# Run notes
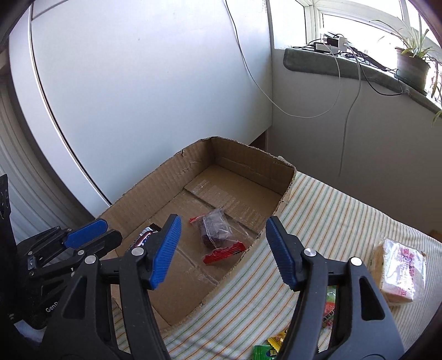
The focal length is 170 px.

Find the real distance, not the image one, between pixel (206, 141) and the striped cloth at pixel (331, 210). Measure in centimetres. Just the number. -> 23.5
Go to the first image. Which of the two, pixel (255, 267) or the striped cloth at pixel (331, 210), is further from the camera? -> striped cloth at pixel (331, 210)
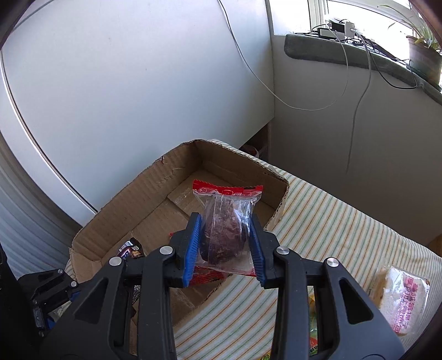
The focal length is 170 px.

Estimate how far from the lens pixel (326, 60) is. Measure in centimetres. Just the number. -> 32.0
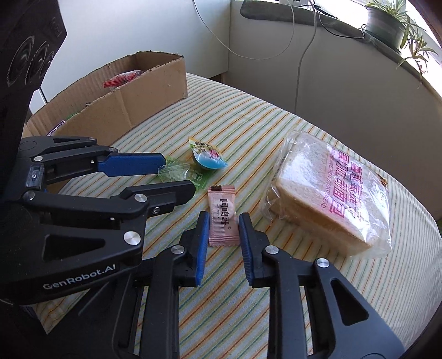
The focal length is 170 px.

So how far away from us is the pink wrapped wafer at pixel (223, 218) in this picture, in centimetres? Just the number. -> 12.6
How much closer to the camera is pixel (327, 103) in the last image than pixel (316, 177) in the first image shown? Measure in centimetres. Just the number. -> 19.6
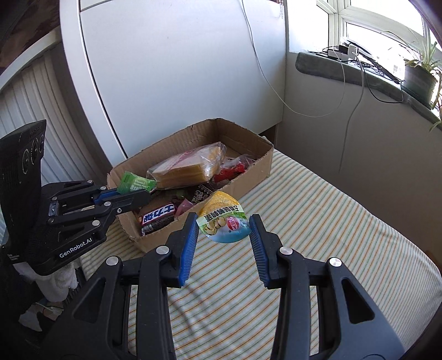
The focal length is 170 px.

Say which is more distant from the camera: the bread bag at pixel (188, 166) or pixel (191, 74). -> pixel (191, 74)
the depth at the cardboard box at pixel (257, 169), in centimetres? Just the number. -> 25.7
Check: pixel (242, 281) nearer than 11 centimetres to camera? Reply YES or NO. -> NO.
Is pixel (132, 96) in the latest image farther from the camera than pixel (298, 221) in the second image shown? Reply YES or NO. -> YES.
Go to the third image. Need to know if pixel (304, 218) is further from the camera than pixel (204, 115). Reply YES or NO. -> NO.
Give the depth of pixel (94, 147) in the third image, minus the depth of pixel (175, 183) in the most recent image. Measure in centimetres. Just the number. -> -15.5
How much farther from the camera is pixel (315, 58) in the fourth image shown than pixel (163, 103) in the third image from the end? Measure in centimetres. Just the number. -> 14.5
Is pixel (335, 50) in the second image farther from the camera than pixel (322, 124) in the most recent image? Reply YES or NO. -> NO.
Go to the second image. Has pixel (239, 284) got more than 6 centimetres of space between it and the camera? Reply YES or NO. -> YES.
